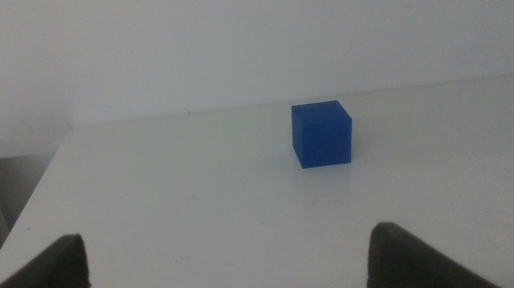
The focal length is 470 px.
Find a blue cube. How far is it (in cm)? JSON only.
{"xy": [320, 118], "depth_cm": 47.1}
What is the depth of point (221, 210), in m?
0.445
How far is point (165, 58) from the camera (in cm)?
62.2
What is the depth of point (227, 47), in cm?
61.6
